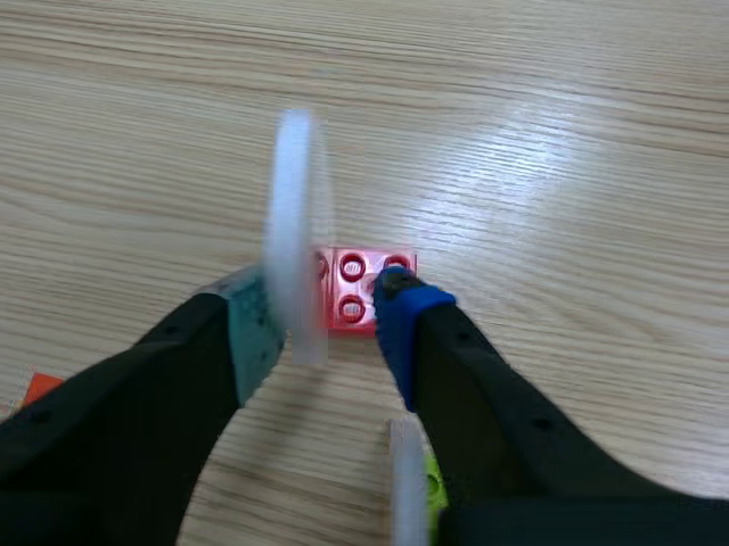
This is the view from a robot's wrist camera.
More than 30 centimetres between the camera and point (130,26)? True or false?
false
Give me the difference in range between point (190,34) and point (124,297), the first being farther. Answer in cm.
2.9
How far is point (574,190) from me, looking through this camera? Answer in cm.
19.7
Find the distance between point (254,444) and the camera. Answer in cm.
17.7
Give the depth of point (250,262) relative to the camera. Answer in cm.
19.4
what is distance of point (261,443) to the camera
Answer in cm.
17.7
